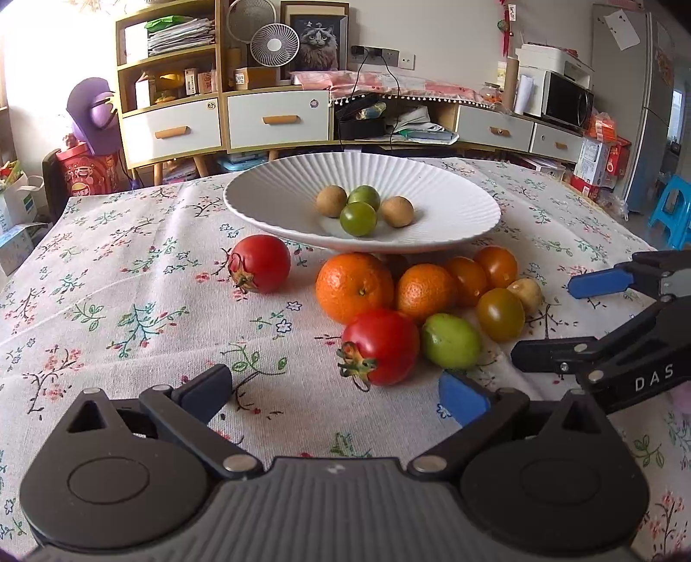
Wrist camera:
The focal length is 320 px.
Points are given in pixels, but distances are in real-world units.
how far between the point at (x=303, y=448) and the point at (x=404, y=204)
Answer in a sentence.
The distance is about 0.194 m.
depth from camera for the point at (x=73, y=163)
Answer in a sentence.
It's 0.848 m away.
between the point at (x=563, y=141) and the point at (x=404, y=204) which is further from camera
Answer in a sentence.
That's the point at (x=563, y=141).
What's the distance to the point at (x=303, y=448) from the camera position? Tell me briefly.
0.125 m or so.
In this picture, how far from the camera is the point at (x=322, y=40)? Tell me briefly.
1.028 m.
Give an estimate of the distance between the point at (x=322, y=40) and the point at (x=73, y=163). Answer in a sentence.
My estimate is 1.117 m.
